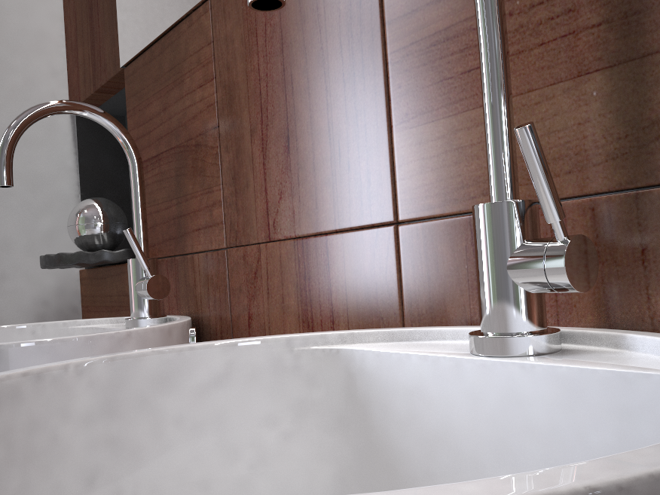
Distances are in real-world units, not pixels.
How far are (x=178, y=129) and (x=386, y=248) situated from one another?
0.46 meters

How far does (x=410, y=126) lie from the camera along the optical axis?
1.86 ft

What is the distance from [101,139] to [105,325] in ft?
1.70

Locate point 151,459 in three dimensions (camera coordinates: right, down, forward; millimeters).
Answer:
(-129, 153, 477)

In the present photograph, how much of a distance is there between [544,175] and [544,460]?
0.16 metres

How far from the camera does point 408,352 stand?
461mm

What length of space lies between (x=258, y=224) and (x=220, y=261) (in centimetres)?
11

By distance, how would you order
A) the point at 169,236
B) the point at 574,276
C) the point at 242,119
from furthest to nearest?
1. the point at 169,236
2. the point at 242,119
3. the point at 574,276

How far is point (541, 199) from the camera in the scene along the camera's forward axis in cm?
38

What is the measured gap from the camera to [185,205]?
929mm

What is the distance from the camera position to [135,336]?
726 millimetres

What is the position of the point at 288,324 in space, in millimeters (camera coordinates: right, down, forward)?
(-45, 84, 728)

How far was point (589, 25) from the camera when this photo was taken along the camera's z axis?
43 cm

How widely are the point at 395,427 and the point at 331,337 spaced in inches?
3.6

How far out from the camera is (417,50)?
21.9 inches

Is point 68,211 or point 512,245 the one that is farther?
point 68,211

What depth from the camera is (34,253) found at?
4.24ft

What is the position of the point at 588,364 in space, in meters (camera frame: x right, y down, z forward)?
(0.14, 0.06, 0.36)

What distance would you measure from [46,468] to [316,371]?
0.20 meters

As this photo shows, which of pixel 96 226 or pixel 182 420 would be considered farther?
pixel 96 226

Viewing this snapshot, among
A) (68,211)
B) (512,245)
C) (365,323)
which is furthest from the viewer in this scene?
(68,211)

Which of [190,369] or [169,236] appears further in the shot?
[169,236]

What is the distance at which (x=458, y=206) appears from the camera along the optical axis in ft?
1.73
